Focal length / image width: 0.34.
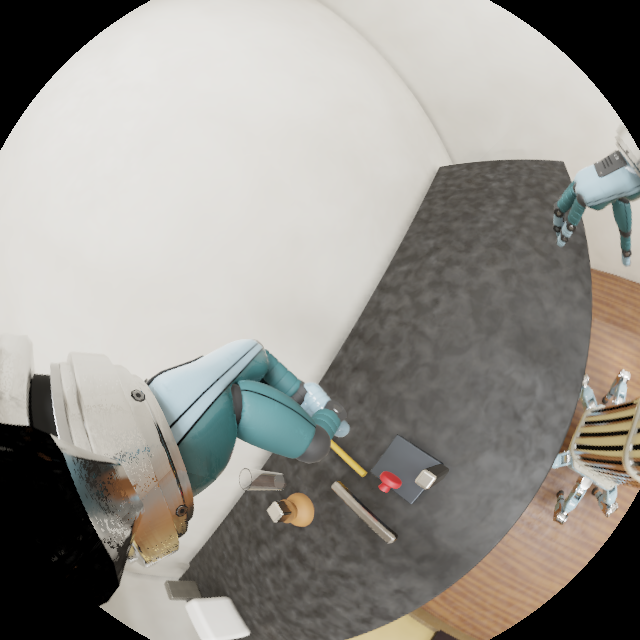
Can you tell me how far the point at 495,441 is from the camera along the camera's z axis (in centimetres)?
27.1

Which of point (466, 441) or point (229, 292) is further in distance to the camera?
point (229, 292)

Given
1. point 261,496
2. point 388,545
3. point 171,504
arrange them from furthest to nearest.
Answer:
point 261,496
point 388,545
point 171,504

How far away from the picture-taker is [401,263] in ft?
2.242

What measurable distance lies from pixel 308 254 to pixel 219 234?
24.2 cm

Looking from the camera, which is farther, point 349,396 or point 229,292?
point 349,396

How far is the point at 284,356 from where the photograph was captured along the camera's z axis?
23.85 inches

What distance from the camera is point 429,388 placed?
0.430 meters

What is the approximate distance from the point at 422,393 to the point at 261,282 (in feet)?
1.519

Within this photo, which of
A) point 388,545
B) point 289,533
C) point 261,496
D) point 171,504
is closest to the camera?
point 171,504

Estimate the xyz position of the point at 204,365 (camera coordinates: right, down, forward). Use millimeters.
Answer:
(-43, 17, 72)

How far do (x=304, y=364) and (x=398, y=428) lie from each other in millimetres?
335

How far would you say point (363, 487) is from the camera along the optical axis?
1.295 feet

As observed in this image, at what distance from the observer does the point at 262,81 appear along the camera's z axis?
335 millimetres

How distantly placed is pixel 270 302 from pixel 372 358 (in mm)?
311

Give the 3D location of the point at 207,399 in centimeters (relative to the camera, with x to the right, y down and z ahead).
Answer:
(-3.5, 2.5, 5.9)

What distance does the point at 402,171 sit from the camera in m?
0.699

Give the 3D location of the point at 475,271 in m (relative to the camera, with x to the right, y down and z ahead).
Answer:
(0.419, -0.131, 0.474)

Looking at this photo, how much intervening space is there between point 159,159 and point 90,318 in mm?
387

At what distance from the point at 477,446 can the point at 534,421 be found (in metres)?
0.126

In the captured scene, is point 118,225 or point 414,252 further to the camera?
point 414,252

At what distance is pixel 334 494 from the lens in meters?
0.425

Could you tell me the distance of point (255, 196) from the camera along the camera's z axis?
1.483 ft
